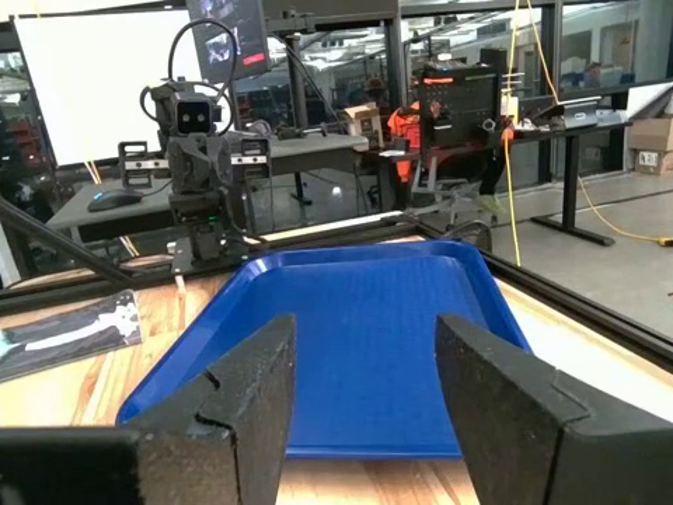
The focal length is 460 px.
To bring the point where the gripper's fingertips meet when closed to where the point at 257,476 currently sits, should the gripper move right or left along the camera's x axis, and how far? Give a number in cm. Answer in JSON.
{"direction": "left", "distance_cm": 2.1}

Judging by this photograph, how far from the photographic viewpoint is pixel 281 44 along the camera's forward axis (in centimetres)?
143.6

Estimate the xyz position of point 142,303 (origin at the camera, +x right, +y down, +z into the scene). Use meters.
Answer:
(-0.277, 0.073, 0.643)

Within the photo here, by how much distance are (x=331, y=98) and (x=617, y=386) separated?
11.092 feet

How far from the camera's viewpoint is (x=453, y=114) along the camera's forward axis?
91.62 inches

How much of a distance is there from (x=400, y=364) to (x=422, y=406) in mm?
62

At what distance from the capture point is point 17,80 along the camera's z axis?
2.926 metres

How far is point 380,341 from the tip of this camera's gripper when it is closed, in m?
0.369

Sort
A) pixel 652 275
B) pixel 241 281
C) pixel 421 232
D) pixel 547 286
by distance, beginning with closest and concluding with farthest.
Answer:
pixel 547 286 → pixel 241 281 → pixel 421 232 → pixel 652 275

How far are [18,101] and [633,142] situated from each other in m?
5.037

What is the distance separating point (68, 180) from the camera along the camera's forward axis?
290.0 centimetres

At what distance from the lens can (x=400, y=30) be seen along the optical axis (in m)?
3.428

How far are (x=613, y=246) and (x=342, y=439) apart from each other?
3.098m

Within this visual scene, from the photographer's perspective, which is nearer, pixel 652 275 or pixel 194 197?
pixel 194 197

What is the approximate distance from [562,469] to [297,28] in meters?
1.494

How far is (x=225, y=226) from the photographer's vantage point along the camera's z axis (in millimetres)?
746

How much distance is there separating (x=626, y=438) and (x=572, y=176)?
3.400 m

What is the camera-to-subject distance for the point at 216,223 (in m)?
0.736

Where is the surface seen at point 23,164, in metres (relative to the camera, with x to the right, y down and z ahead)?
(-2.179, -0.609, 3.100)

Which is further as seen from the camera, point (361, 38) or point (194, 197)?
point (361, 38)

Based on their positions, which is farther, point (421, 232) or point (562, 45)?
point (562, 45)

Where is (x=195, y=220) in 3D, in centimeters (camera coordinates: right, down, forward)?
(-22.4, -5.0, 72.0)

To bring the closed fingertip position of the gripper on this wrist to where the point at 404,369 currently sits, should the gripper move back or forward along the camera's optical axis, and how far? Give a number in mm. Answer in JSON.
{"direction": "forward", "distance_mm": 311}

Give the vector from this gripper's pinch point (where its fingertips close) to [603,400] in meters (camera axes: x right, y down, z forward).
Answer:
(0.030, 0.003, -0.044)

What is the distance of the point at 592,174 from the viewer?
435.2 cm

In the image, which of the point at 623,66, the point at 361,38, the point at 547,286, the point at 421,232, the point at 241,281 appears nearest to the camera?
the point at 547,286

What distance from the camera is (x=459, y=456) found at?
0.297 m
